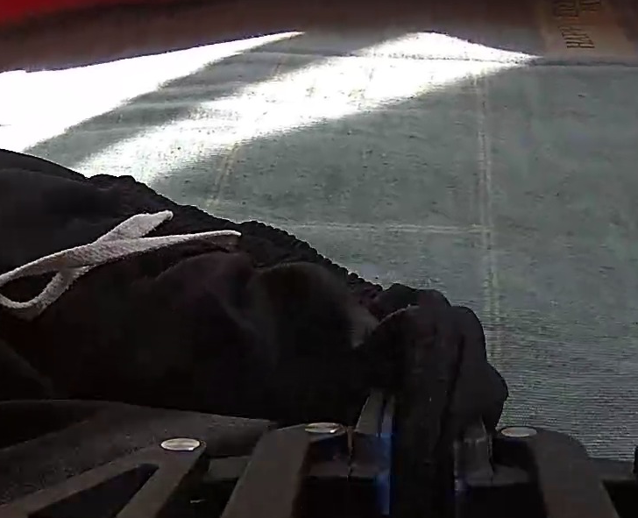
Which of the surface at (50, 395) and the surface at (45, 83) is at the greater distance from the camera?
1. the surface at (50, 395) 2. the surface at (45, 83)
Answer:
2.
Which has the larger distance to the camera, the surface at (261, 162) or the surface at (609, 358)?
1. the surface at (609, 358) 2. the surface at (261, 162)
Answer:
2.
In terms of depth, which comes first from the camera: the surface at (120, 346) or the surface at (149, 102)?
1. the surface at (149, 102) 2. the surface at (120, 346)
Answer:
2.
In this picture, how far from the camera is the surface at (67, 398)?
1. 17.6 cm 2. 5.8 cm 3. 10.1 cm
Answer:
1.
